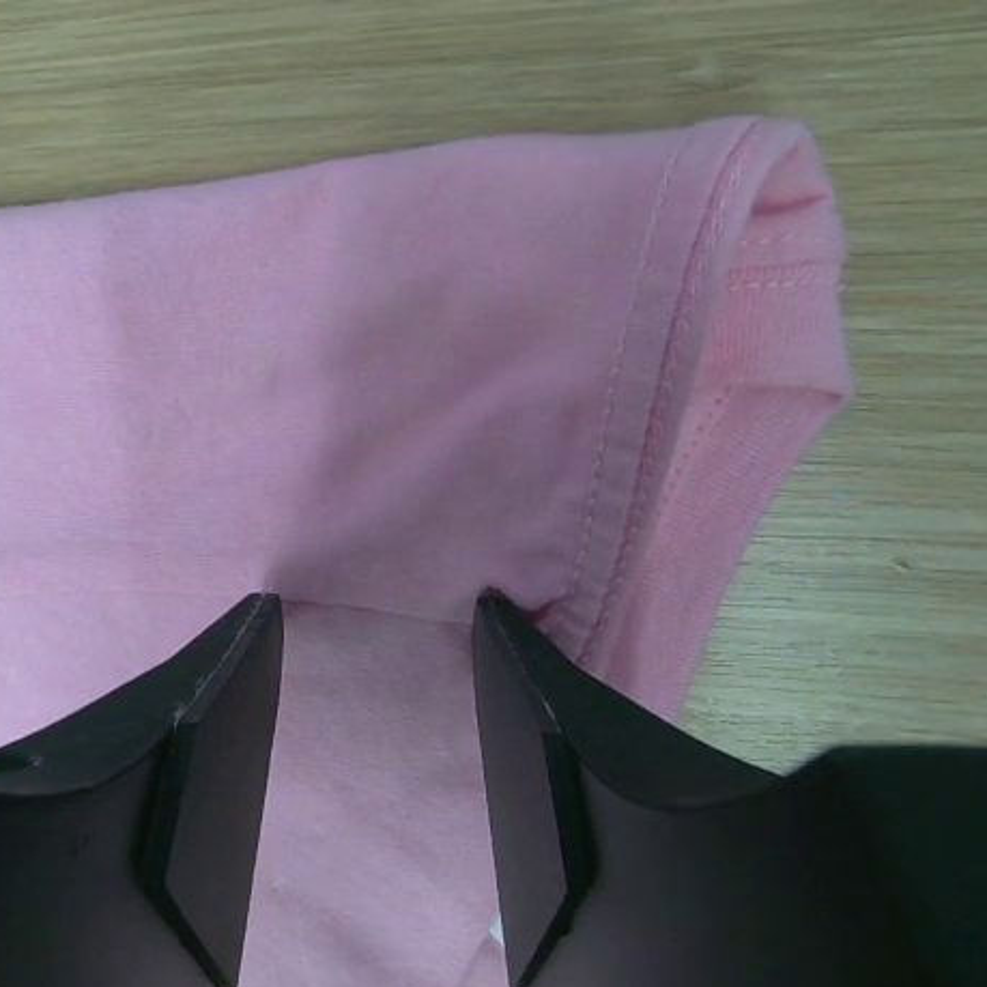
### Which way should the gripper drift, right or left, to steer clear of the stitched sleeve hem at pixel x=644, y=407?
left

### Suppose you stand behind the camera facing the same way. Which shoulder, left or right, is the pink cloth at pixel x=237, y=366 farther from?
right

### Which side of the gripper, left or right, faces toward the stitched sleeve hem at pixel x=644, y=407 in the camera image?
right

